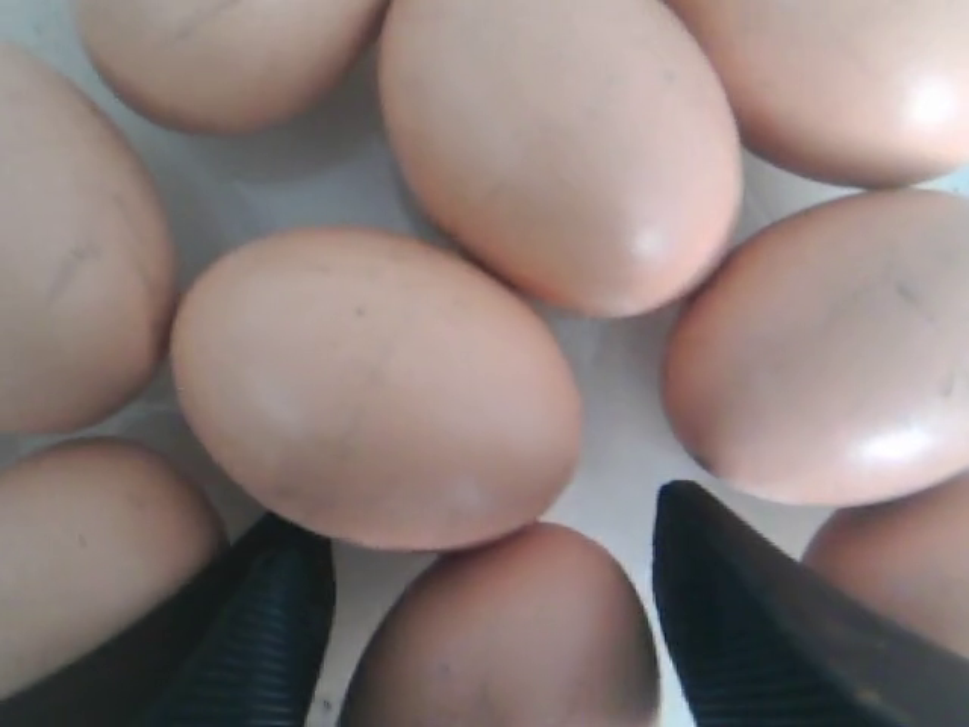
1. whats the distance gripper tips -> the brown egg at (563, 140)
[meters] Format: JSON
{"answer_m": 0.066}
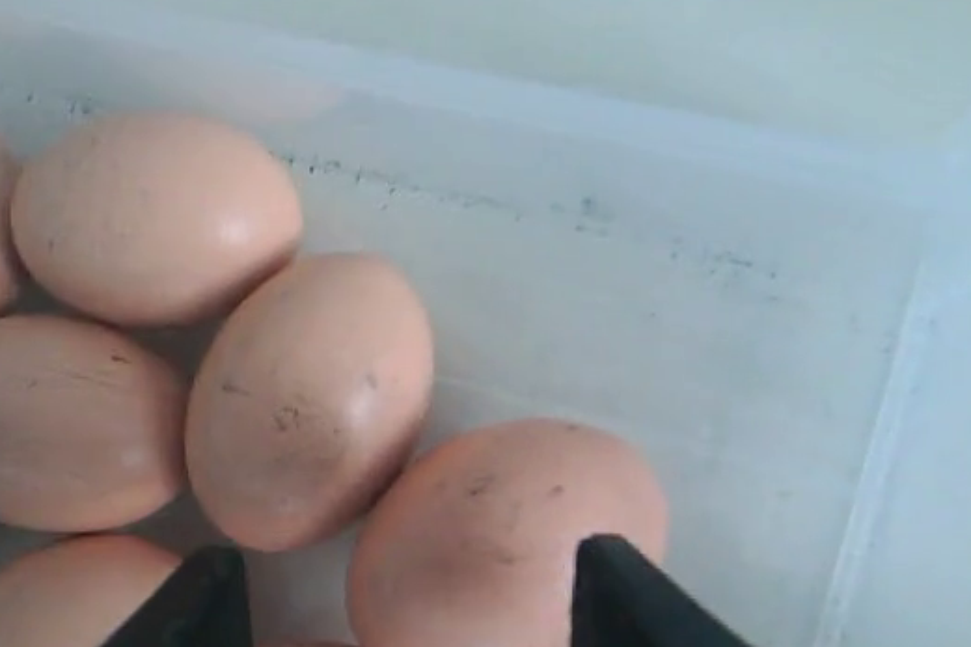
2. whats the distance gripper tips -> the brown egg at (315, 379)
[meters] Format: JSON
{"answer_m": 0.046}
